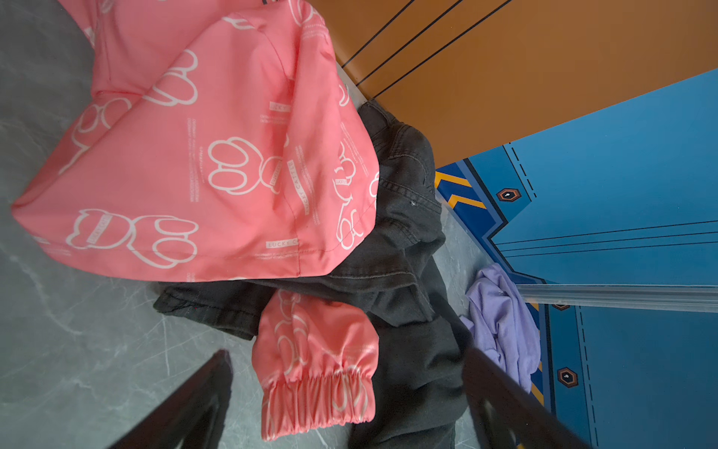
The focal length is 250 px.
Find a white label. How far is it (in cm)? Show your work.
Pixel: (292, 242)
Edge pixels: (265, 245), (298, 241)
Size in pixels = sqrt((298 - 265)^2 + (245 - 241)^2) = 33 px
Physical size ≈ 2.7 cm
Depth = focal length * physical size / size in pixels = 250 * 2.7 / 33 = 20.5 cm
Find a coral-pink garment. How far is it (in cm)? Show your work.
Pixel: (315, 351)
Edge pixels: (252, 365), (377, 365)
Size in pixels = 377 - 252 = 125 px
Physical size ≈ 9.3 cm
Depth = focal length * physical size / size in pixels = 250 * 9.3 / 125 = 18.6 cm
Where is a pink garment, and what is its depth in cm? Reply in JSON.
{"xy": [210, 175], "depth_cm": 17.6}
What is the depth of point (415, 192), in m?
0.309
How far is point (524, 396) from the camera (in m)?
0.070
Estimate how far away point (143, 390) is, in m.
0.196
